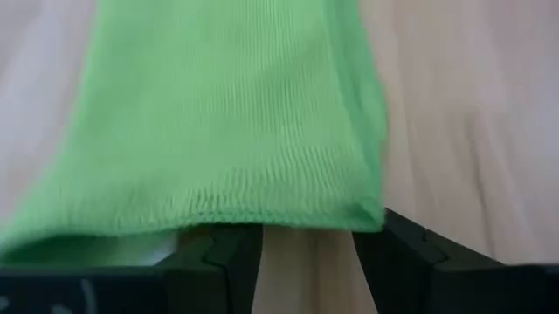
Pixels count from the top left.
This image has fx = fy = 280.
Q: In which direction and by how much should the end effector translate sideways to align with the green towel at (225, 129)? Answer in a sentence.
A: It comes to 3.5 centimetres left.
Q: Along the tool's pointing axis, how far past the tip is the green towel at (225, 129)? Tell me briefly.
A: About 2.4 centimetres along the axis.
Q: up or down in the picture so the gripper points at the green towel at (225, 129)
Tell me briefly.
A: Direction: up.
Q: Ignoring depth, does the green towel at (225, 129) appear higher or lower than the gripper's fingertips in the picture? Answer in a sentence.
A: In the picture, the green towel at (225, 129) appears higher than the gripper's fingertips.
